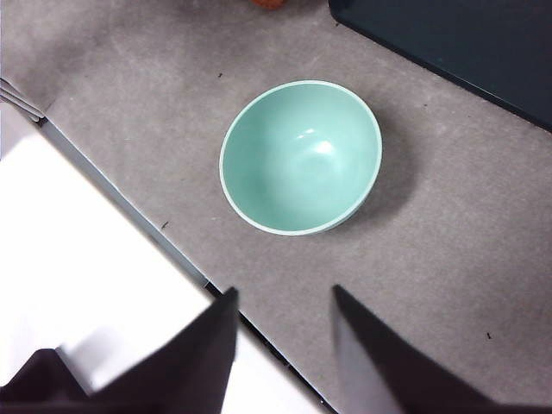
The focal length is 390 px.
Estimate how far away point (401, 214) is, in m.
0.30
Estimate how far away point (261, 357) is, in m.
0.30
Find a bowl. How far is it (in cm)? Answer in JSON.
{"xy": [301, 155], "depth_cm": 33.6}
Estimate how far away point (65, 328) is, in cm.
35.3
